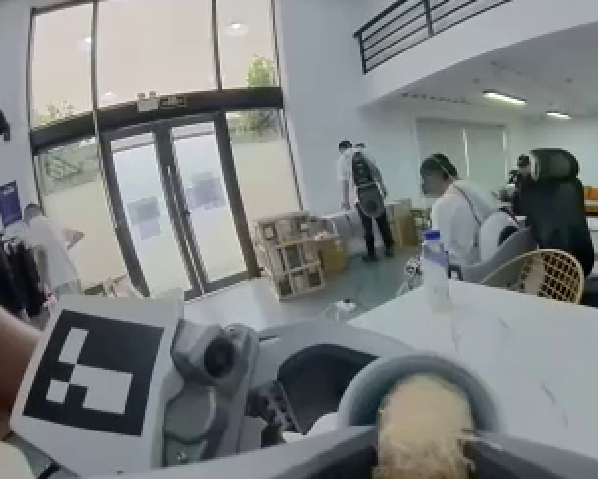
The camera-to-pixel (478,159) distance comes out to 5.65 m.
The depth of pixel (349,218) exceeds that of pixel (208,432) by 4.25 m.
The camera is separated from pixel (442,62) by 3.17 m.
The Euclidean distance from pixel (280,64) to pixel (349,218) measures 2.65 m.
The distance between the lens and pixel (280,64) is 4.63 m.
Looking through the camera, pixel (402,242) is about 4.76 m away.
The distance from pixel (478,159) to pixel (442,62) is 3.32 m.
